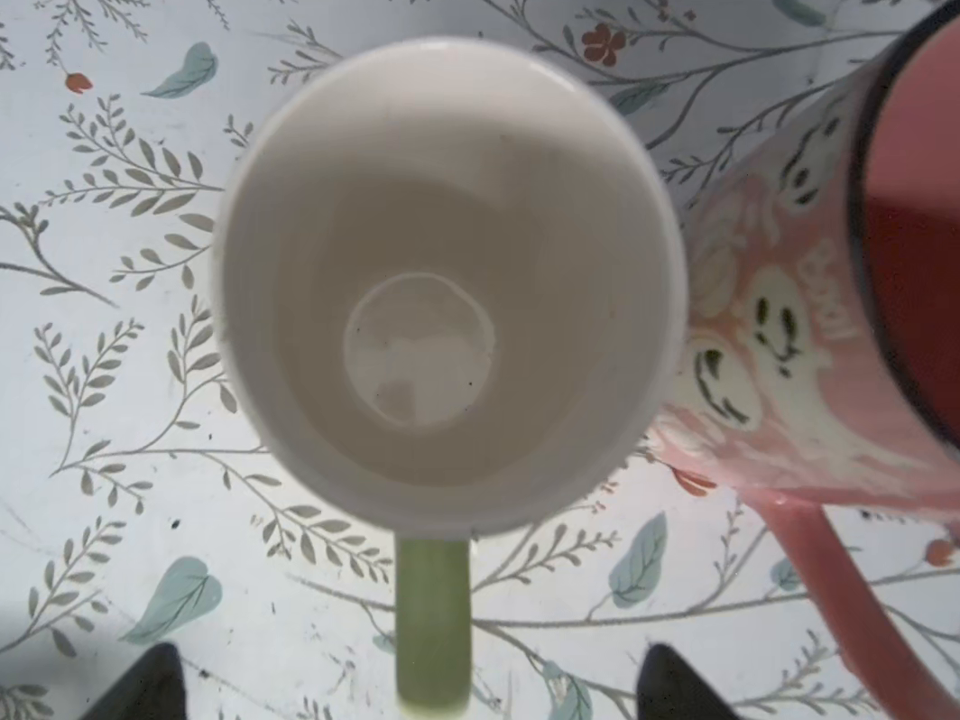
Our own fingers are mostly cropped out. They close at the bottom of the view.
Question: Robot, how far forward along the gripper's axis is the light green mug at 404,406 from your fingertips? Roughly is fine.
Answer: Along where the gripper points, the separation between its tips and the light green mug at 404,406 is 0.10 m.

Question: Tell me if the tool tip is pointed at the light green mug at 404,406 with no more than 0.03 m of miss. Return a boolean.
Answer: true

